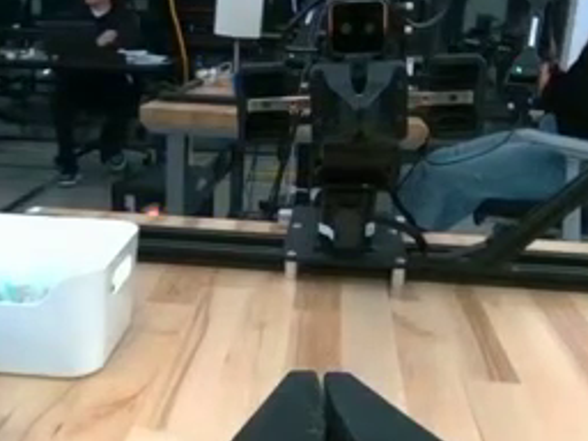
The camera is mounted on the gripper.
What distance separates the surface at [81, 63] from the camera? 3815 mm
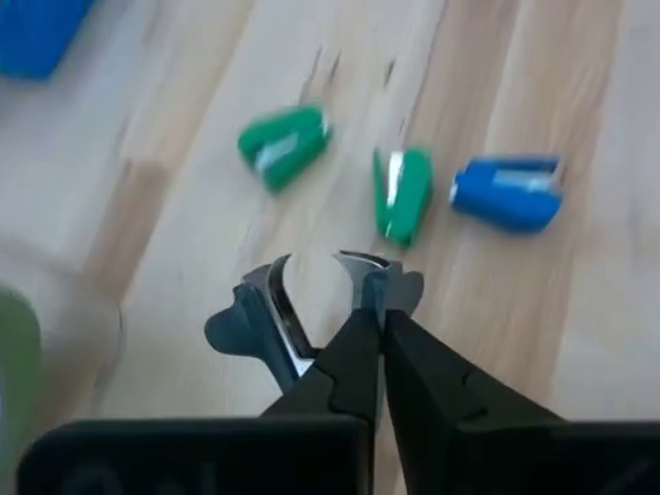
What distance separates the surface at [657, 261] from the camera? 162 mm
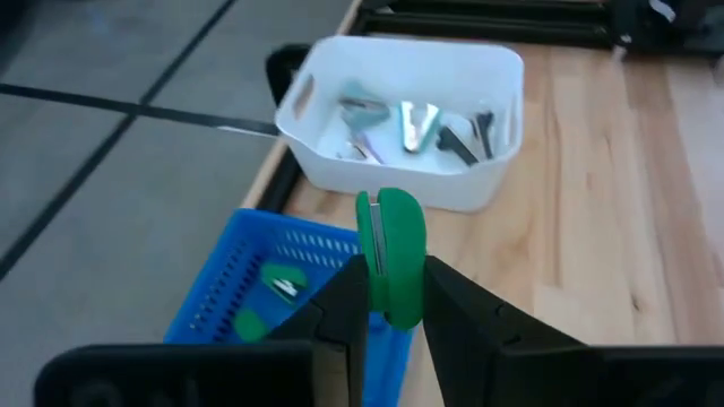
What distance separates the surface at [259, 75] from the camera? 1872 mm
